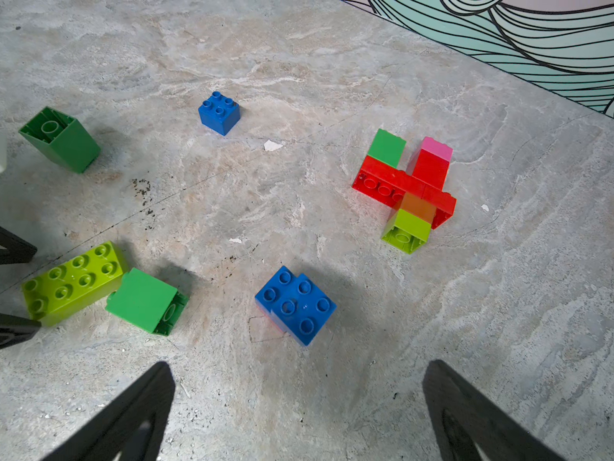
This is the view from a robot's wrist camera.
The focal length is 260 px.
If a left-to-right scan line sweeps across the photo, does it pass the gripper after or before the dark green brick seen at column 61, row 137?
after
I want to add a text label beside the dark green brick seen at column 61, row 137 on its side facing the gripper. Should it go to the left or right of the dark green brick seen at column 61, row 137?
right
